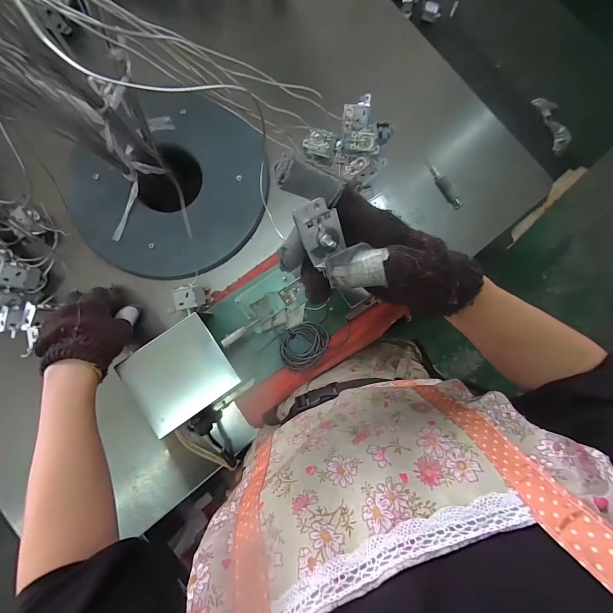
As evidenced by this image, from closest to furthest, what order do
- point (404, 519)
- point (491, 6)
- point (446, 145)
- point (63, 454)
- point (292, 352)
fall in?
point (404, 519), point (63, 454), point (292, 352), point (446, 145), point (491, 6)

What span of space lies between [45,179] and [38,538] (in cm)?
49.6

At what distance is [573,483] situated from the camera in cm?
18.1

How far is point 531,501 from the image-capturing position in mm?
180

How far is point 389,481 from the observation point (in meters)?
0.21

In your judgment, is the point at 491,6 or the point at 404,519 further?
the point at 491,6

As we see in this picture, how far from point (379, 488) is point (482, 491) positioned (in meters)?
0.06

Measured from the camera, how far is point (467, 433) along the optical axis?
0.746 ft

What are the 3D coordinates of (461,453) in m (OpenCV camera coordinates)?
(0.106, 0.101, 0.212)

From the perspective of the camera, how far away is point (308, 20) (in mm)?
567

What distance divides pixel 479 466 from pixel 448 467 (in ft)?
0.06

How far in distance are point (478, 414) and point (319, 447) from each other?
131mm

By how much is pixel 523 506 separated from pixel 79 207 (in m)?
0.63

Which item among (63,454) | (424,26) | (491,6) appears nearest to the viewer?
(63,454)

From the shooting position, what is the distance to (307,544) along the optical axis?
0.20 metres

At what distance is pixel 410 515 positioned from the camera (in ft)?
0.64

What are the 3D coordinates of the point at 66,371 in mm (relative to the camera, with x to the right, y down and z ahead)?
(-263, 72, 332)

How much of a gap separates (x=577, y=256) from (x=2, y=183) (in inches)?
73.01

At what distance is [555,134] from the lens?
806 mm

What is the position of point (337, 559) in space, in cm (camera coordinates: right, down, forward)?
(1.9, 15.4, 18.8)

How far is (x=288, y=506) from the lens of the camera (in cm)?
22.2

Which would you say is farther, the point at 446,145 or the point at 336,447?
the point at 446,145

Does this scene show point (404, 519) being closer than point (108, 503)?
Yes
